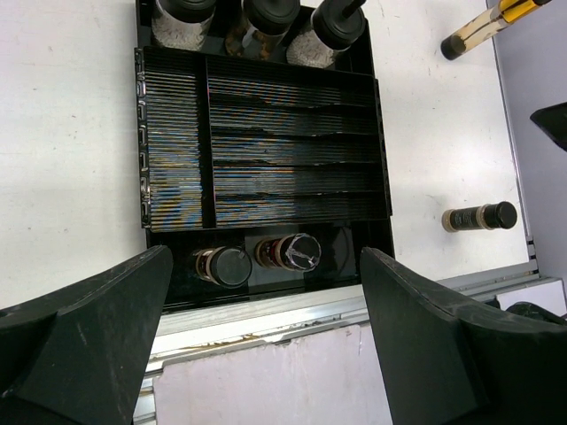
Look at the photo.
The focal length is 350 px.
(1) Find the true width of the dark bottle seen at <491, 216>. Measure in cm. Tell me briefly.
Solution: Looks like 3.4 centimetres.
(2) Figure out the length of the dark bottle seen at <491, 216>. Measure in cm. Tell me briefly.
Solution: 11.0 centimetres end to end.
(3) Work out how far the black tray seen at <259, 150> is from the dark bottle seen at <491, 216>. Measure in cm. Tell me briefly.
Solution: Around 35.6 centimetres.
